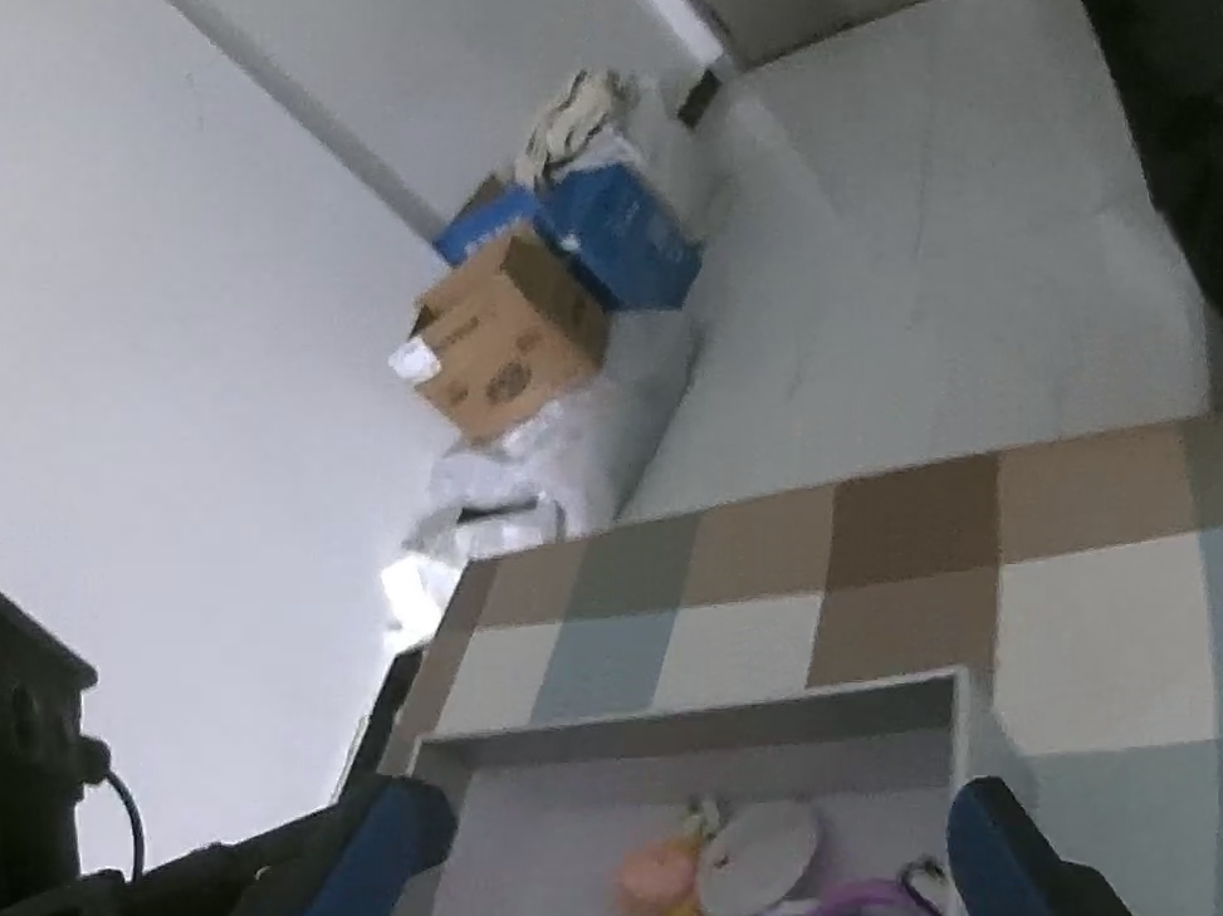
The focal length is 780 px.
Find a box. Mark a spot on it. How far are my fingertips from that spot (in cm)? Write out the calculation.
Where the fingertips would meet: at (691, 786), depth ≈ 12.9 cm
Box: at (507, 332), depth ≈ 106.7 cm
Forward = object depth − fingertip depth = 106.7 − 12.9 = 93.8 cm
Right of the fingertips ≈ -25.8 cm
Down from the fingertips ≈ -38.5 cm
Straight-line distance = √(forward² + right² + down²) = √(93.8² + (-25.8)² + (-38.5)²) = 104.6 cm
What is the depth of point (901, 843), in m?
0.192
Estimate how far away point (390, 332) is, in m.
1.180
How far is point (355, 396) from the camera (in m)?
1.128
